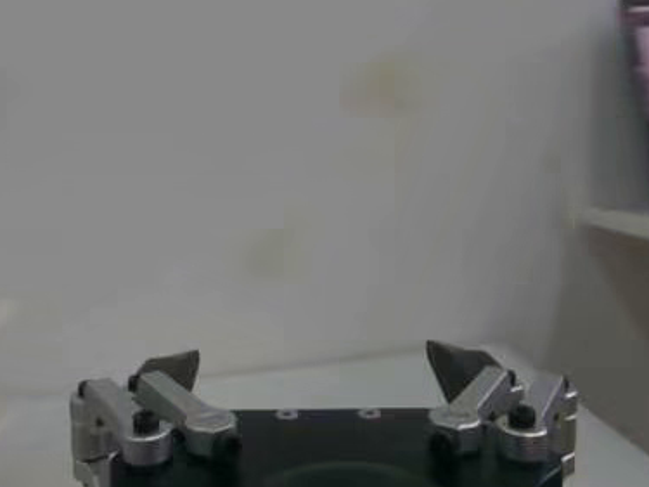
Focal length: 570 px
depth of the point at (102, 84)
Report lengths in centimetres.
I'd say 58.2 cm.

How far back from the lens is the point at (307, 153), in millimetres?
Depth: 652 mm.

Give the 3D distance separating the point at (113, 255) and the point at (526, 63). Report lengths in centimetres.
I'd say 53.9 cm.

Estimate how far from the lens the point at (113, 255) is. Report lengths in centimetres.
61.9 cm or so.

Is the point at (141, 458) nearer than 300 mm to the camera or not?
yes

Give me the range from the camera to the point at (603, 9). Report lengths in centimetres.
71.4 cm or so.

